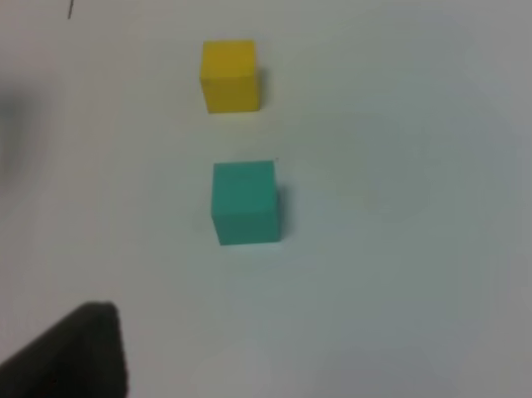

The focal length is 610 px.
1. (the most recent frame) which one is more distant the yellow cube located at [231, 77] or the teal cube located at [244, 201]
the yellow cube
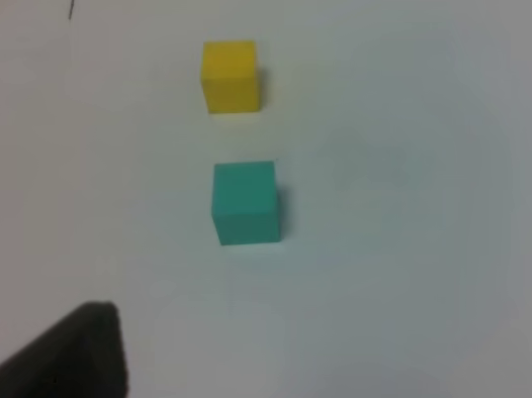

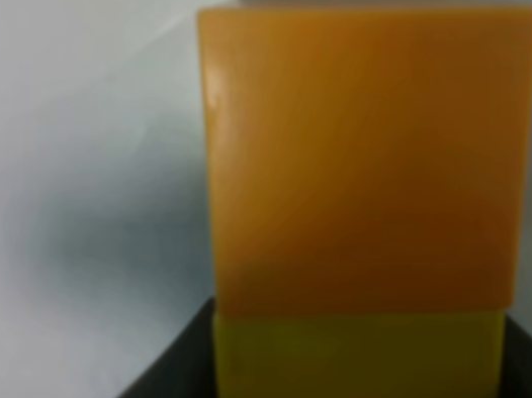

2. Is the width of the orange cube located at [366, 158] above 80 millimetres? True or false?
false
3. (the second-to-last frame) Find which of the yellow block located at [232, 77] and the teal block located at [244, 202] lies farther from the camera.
the yellow block
